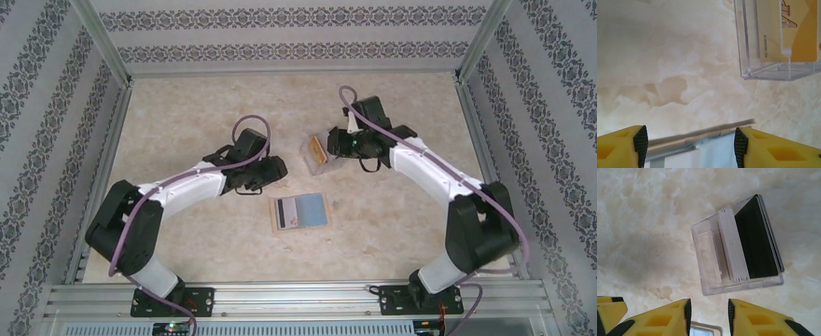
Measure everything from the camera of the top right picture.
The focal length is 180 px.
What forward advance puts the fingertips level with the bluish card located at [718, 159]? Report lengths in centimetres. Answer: Close to 6.1 centimetres.
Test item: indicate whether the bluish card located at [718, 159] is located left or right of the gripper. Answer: From what I can see, right.
